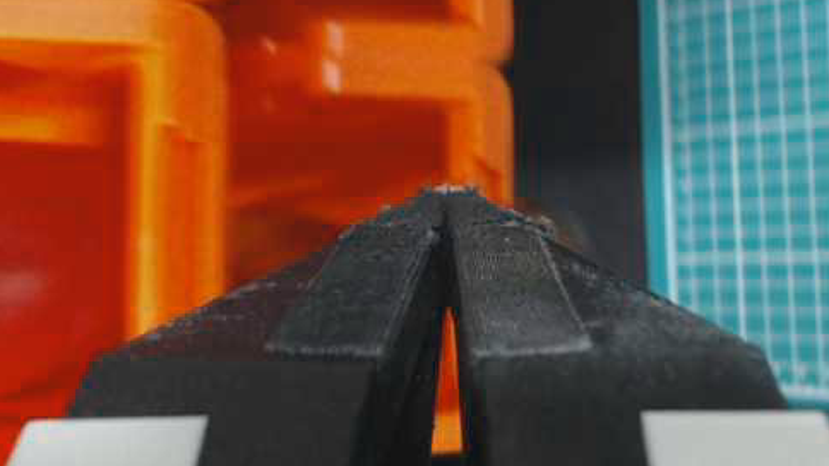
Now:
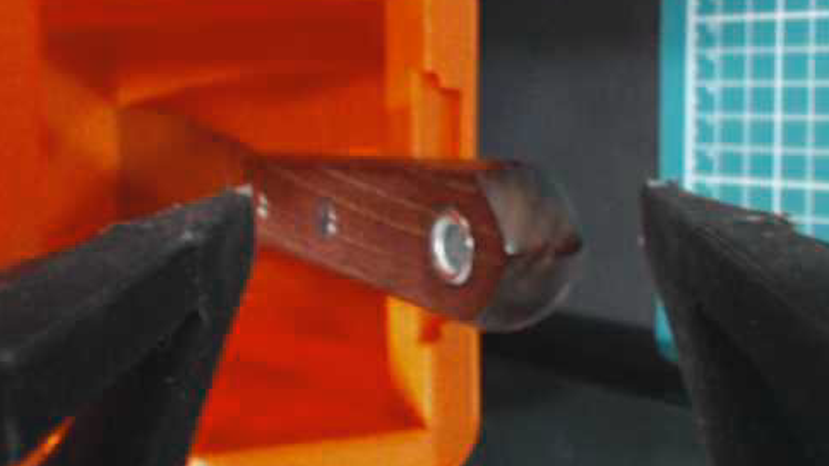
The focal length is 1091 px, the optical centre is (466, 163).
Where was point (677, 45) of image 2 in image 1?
[656, 156]
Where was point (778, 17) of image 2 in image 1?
[731, 133]
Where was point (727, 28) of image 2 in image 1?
[693, 143]
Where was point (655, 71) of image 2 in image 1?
[639, 179]
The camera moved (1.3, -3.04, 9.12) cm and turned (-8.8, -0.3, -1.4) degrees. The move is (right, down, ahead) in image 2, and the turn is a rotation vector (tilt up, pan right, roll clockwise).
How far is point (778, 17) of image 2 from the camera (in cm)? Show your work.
Same point in image 1: (731, 133)
Lens distortion: small
With the camera's turn undone = (731, 133) rotated by (8.8, 0.3, 1.4) degrees = (744, -30)
Shift in y = -30 − 17 = -47 px
Pixels from centre = -30 − 163 = -193 px
Depth = (focal length × move down − pixels from centre × move ahead) / shift = (1091 × (-3.04) − (-193) × 9.12) / (-47) = (-3316.64 − (-1760.16)) / (-47) = -1556.48 / (-47) = 33.1 cm
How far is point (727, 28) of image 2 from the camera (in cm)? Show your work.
Same point in image 1: (693, 143)
Lens distortion: small
With the camera's turn undone = (693, 143) rotated by (8.8, 0.3, 1.4) degrees = (705, -21)
Shift in y = -21 − 28 = -49 px
Pixels from centre = -21 − 163 = -184 px
Depth = (focal length × move down − pixels from centre × move ahead) / shift = (1091 × (-3.04) − (-184) × 9.12) / (-49) = (-3316.64 − (-1678.08)) / (-49) = -1638.56 / (-49) = 33.4 cm
